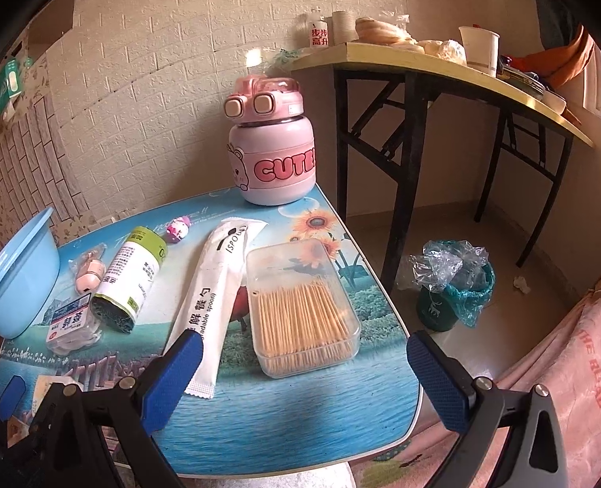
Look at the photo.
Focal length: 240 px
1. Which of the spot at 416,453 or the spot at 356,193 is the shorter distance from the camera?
The spot at 416,453 is nearer.
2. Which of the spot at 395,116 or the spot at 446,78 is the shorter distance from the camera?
The spot at 446,78 is nearer.
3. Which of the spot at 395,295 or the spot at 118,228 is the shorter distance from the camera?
The spot at 118,228 is nearer.
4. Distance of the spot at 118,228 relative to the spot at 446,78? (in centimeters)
They're about 60.0 centimeters apart.
